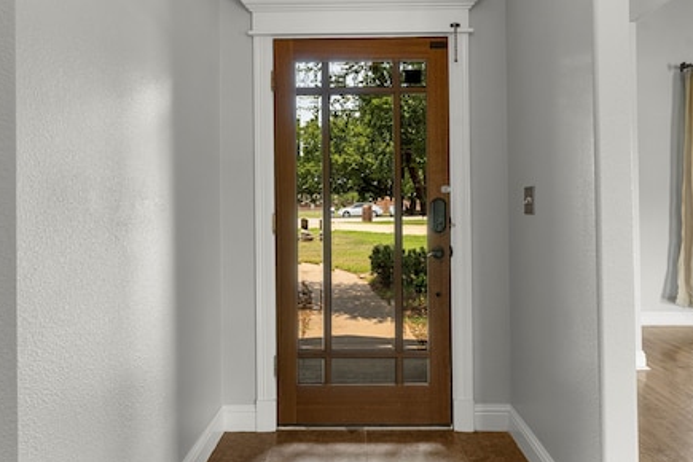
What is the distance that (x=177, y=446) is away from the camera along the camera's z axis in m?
2.48

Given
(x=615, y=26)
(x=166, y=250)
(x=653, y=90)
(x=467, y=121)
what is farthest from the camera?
(x=653, y=90)

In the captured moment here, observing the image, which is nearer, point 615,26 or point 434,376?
point 615,26

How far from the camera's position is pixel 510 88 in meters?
3.09

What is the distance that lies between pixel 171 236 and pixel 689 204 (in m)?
5.06

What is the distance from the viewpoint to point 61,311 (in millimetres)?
1519

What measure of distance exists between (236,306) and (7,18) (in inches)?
85.7

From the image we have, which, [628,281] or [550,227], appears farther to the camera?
[550,227]

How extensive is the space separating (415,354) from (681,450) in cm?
138

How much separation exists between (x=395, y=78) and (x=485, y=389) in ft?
5.80

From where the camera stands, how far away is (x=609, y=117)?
1.98 m

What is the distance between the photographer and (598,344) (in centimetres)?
204

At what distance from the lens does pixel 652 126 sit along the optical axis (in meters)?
5.63

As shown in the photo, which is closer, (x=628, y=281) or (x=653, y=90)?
(x=628, y=281)

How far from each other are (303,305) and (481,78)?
5.22 feet

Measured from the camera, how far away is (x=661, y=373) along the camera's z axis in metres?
4.21

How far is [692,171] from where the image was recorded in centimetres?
551

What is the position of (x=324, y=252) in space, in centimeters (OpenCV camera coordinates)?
(-12, 12, 329)

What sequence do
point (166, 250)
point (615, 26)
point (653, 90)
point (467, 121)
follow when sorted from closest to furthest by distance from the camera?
point (615, 26)
point (166, 250)
point (467, 121)
point (653, 90)

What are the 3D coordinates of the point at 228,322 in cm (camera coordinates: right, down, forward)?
(-65, 50, 328)

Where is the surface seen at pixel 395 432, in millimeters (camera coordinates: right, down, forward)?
(267, 1079, 3222)

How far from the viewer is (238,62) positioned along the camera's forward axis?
3.22 meters

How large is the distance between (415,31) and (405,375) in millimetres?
1885
